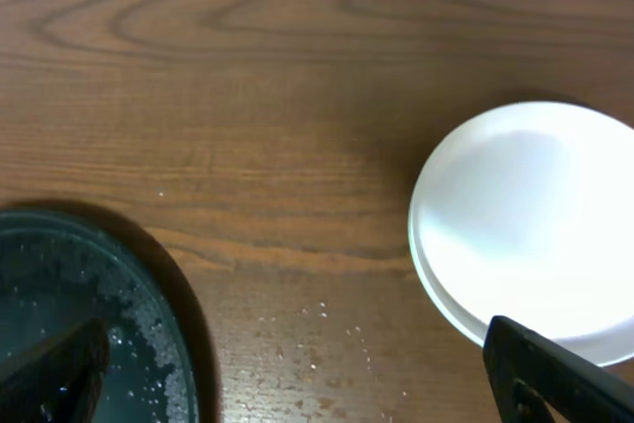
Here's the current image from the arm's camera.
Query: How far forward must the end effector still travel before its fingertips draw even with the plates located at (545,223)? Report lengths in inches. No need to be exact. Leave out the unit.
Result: 7
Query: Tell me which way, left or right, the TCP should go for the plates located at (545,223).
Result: right
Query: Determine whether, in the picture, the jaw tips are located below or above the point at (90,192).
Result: below
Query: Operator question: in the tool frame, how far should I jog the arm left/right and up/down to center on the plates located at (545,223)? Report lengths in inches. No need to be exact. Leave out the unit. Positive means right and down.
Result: 8, 2
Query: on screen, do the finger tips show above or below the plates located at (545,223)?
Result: below
